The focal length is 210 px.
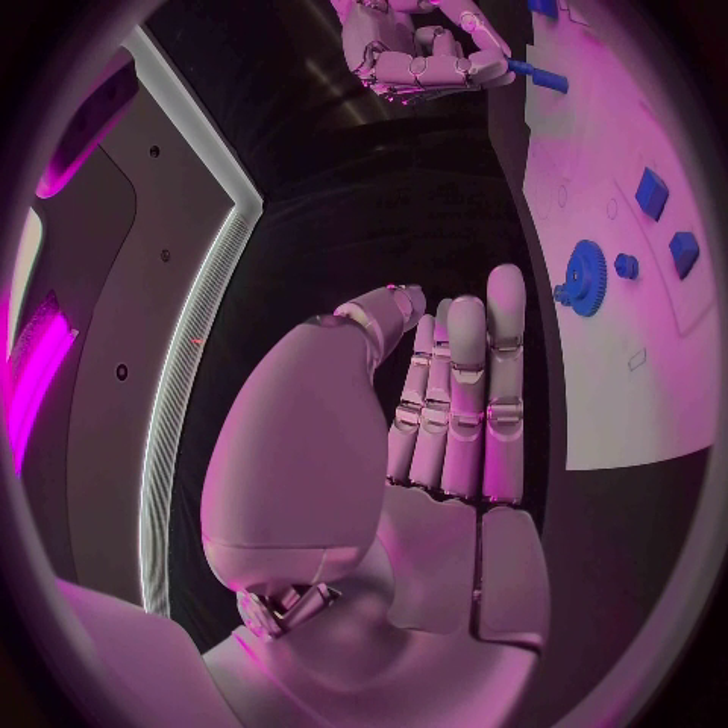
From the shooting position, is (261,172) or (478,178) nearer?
(478,178)

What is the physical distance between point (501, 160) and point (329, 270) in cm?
75.2

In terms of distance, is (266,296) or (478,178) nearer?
(478,178)

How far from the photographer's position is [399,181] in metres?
0.89

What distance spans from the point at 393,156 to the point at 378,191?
269mm

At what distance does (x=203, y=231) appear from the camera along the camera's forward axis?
109.2 cm

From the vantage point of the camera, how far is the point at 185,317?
1044 millimetres

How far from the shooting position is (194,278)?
1080 mm

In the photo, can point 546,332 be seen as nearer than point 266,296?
Yes

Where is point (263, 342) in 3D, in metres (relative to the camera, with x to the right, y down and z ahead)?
(-0.521, -0.090, 0.949)

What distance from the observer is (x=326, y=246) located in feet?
3.11

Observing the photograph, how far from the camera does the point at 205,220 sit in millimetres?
1088

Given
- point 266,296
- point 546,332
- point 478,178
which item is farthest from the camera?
point 266,296

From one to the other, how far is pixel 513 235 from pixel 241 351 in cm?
135.2

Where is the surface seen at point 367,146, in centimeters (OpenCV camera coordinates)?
(0.6, -109.8, 100.9)

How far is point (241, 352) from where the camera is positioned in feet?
3.25

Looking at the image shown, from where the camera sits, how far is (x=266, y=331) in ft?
3.14

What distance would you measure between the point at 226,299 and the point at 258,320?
459mm

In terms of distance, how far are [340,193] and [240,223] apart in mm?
848

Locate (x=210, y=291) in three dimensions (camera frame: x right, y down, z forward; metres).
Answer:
(-1.092, -0.404, 1.146)

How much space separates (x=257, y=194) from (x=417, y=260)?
1.42 m

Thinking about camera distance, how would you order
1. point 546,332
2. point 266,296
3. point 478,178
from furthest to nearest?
1. point 266,296
2. point 478,178
3. point 546,332

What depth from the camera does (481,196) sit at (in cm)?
70.6
